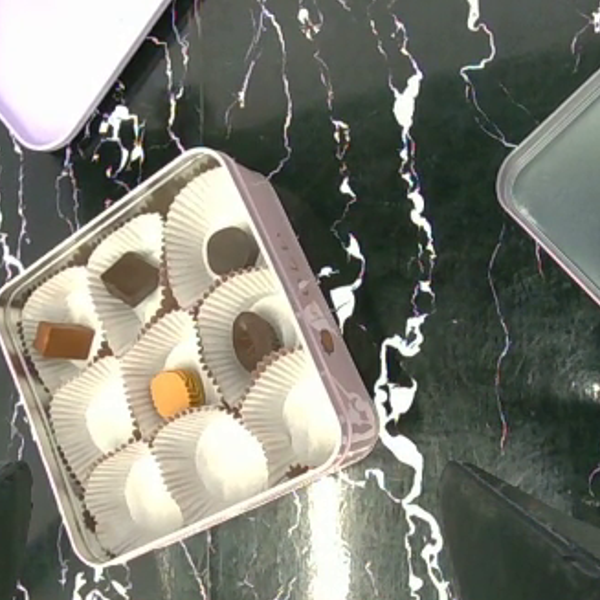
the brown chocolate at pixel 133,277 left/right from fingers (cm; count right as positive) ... -6.3
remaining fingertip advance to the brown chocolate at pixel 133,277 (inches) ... 9.9
